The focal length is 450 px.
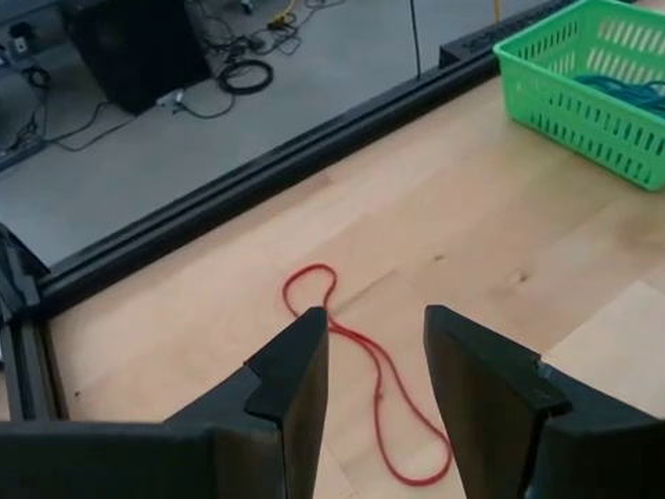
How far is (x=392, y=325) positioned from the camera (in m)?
0.258

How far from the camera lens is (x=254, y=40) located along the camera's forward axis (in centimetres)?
237.3

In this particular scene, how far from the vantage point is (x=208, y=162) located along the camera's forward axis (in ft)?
5.801

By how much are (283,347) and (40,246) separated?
1868mm

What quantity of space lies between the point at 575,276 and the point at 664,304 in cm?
4.5

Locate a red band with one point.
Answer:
[383, 370]

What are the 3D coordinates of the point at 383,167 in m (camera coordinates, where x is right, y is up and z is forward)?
(0.039, 0.063, 0.346)

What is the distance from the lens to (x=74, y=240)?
63.54 inches

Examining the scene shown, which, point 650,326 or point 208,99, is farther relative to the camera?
point 208,99

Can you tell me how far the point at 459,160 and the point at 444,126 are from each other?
1.69 inches

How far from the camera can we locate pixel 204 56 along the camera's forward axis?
7.025 ft

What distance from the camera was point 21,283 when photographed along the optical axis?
0.945 feet

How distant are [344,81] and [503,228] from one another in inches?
73.46

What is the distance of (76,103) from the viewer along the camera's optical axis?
225.4 cm

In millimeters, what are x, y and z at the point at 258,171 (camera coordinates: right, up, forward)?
(-56, 59, 339)

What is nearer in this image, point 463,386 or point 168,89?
point 463,386

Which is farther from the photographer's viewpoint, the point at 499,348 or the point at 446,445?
the point at 446,445

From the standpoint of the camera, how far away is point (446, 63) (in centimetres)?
97.7
